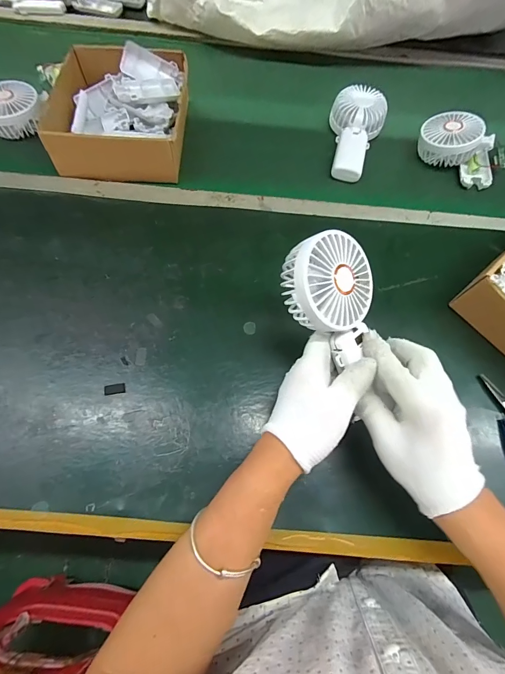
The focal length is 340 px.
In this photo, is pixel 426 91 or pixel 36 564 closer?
pixel 426 91

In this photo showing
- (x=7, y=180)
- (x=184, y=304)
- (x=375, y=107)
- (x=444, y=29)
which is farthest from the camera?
(x=444, y=29)

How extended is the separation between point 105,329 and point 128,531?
0.710 ft

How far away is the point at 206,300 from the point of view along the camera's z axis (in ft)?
1.371

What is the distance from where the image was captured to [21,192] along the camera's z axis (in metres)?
0.469

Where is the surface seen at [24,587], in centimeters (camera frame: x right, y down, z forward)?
(-49.9, 54.9, 73.6)

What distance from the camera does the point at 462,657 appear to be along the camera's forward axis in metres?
0.236

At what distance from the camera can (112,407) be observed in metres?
0.365

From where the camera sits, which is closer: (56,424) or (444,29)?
(56,424)

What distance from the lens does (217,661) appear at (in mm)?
323

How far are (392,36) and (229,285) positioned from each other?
0.600m

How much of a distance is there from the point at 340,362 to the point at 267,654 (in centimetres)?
23.7

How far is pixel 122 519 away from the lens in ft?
1.081

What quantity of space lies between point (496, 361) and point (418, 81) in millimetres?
583

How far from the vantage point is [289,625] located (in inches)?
11.51

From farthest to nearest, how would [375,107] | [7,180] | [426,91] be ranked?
[426,91] → [375,107] → [7,180]

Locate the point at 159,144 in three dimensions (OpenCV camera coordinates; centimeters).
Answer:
(-12.3, -25.7, 44.7)

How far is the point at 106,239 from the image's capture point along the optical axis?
448 mm

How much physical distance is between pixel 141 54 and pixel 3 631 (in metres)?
0.959

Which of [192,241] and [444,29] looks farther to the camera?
[444,29]

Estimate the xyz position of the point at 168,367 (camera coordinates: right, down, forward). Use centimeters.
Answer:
(-9.6, 3.5, 38.4)

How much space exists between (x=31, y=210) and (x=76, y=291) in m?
0.154

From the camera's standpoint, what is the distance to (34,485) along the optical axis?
0.331 meters
